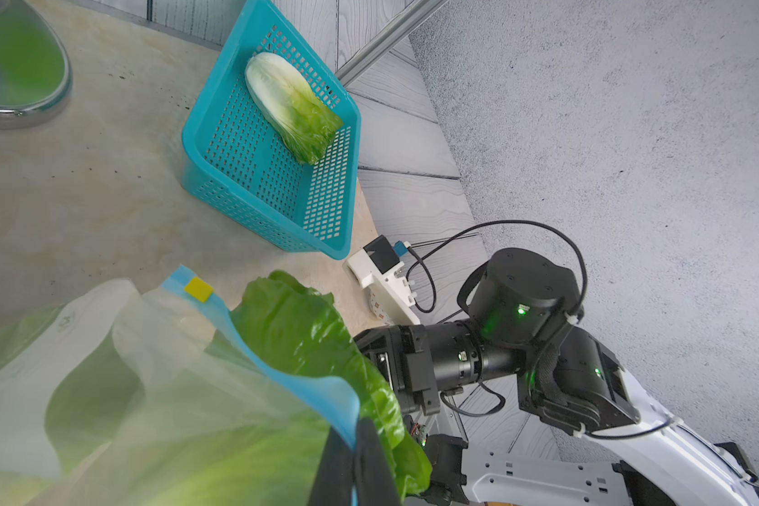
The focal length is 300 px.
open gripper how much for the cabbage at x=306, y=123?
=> I'd put it at 89 millimetres.
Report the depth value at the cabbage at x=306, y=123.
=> That's 502 millimetres.
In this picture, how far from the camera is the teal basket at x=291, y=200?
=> 539 millimetres from the camera.
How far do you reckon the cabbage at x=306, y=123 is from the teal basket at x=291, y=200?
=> Around 125 millimetres.
